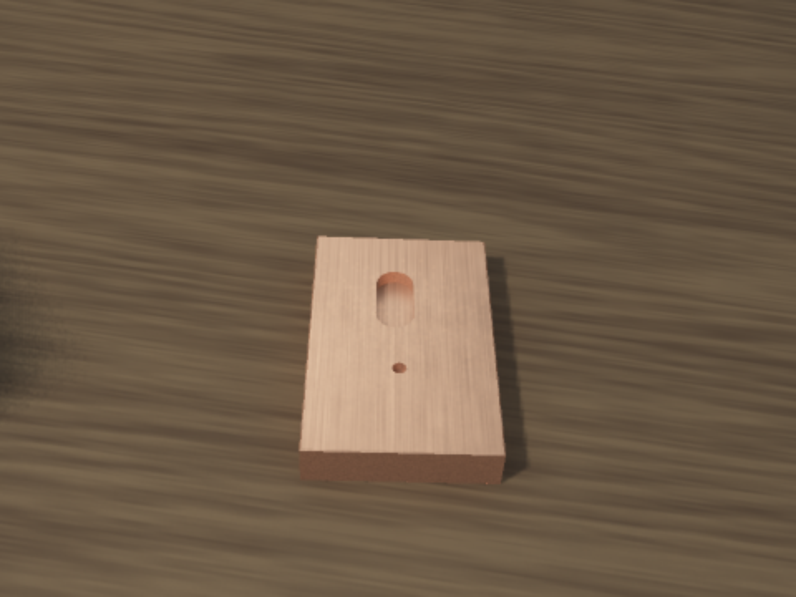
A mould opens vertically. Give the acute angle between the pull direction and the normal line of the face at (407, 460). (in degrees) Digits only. 88
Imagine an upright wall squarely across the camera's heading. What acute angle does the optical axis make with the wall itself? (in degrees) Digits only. 46
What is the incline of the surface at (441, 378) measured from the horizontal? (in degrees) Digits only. 0
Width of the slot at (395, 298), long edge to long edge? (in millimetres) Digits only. 14
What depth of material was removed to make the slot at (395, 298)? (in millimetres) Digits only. 5
